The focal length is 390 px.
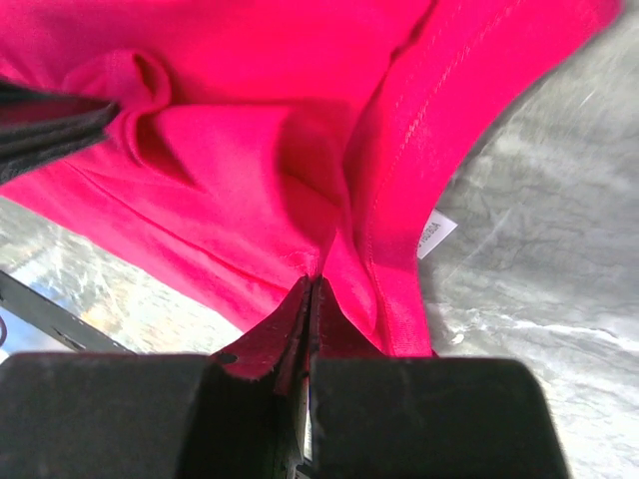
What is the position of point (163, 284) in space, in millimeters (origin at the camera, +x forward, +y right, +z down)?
(286, -120, 35)

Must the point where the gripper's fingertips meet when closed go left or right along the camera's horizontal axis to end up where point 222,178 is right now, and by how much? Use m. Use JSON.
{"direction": "left", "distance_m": 0.033}

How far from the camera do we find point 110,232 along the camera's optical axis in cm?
22.6

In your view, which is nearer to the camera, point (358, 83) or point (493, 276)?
point (358, 83)

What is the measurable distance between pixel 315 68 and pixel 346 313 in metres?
0.105

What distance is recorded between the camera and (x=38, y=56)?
0.175 meters

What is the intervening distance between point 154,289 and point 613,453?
296 mm

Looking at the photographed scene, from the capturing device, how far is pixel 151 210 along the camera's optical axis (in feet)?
0.648

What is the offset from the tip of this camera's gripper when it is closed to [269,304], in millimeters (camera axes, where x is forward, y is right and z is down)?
(52, -24, 16)

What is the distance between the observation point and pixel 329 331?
92 mm

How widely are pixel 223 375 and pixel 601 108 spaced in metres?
0.111

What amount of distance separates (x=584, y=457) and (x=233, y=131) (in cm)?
22.4

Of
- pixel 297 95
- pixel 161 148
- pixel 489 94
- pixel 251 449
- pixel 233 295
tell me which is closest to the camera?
pixel 251 449

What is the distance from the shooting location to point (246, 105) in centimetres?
14.1

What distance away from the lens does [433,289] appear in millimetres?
167

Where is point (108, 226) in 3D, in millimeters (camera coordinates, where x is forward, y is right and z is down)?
(223, -125, -7)

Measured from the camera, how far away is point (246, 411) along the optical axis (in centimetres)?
4.9

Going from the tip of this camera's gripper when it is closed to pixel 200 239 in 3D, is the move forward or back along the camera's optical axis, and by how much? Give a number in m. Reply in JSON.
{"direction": "forward", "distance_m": 0.046}

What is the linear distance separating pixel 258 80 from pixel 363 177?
0.049 m

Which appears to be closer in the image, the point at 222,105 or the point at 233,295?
the point at 222,105

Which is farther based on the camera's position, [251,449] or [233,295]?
[233,295]

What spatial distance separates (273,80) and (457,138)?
0.064 metres

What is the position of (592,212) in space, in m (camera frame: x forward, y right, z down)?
(0.117, 0.080, -0.008)

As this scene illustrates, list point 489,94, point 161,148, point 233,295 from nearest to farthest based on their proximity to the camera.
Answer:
point 489,94 < point 161,148 < point 233,295

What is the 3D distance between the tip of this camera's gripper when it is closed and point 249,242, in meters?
0.041

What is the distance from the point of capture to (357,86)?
4.75 inches

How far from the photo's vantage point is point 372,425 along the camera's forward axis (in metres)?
0.030
